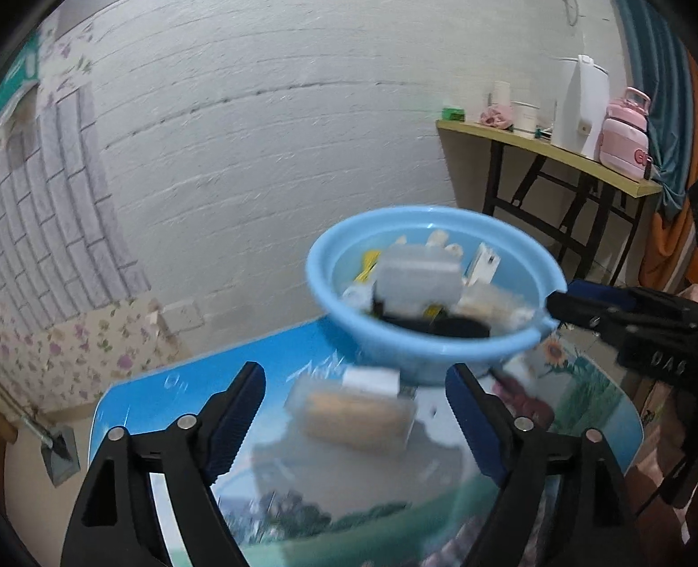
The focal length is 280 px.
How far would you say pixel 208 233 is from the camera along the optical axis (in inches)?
23.72

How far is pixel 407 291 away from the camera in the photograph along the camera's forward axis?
18.1cm

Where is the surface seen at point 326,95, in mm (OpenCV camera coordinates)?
(-54, -441, 534)

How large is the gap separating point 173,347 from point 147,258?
1.020 feet

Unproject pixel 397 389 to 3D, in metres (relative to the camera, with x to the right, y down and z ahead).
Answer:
(0.037, 0.080, 0.195)

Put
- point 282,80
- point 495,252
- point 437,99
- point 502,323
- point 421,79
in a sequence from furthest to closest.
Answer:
point 437,99, point 421,79, point 282,80, point 495,252, point 502,323

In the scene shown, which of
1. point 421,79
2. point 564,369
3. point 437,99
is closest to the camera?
point 564,369

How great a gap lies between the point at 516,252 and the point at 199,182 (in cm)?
62.3

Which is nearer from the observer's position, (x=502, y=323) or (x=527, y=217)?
(x=502, y=323)

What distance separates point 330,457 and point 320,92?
67.4 cm

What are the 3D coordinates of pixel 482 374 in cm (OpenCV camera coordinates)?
(13.1, 8.8, 23.6)

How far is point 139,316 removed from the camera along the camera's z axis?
617mm

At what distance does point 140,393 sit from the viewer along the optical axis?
23.5 cm

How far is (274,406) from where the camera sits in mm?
229

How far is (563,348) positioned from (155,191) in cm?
78.8

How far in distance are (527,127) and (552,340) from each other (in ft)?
1.601

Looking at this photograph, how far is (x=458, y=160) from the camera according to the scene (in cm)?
77.0

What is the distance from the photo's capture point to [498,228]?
29.6 cm

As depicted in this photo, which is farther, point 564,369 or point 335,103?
point 335,103

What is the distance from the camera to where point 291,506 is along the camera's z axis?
5.94 inches

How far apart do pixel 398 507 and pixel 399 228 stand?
30.7cm

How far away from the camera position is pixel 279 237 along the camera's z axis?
69.0cm

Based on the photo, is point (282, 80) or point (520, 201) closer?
point (282, 80)
